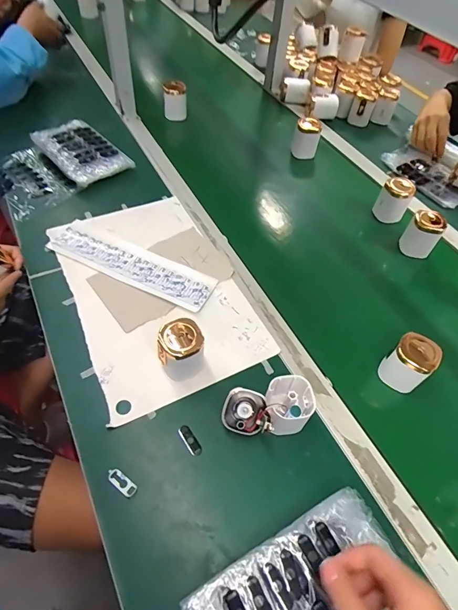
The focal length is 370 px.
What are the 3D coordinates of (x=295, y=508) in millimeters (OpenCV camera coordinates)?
(79, 240, 433)

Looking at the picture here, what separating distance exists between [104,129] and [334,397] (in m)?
0.79

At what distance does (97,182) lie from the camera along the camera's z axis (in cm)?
73.1

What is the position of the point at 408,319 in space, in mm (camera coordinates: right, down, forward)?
(303, 24, 621)

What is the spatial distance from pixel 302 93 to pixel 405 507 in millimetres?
990

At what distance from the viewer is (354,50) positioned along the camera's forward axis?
3.461ft

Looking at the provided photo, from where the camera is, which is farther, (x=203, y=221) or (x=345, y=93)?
(x=345, y=93)

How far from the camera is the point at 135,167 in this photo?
770 mm

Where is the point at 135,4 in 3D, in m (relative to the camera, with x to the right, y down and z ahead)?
(-0.380, -1.218, 1.493)

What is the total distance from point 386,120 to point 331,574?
1.06 m

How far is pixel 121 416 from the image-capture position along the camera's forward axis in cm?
47.9

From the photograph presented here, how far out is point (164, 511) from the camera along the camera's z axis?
42.0cm

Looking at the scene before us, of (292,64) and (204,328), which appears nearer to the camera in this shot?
(204,328)

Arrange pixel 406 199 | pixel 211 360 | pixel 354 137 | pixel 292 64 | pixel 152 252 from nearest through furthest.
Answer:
1. pixel 211 360
2. pixel 152 252
3. pixel 406 199
4. pixel 354 137
5. pixel 292 64

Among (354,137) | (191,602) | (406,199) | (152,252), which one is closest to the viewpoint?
(191,602)

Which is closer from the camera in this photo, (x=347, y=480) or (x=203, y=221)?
(x=347, y=480)

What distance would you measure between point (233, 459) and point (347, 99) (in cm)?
94.3

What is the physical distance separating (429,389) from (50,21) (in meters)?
1.24

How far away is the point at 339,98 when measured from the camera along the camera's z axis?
0.97 meters

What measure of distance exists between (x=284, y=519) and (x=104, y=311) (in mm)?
385

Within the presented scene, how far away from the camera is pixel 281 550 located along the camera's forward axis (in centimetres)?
37.7

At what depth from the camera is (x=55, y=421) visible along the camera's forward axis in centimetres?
106.8

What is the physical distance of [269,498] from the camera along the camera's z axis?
44.0 cm
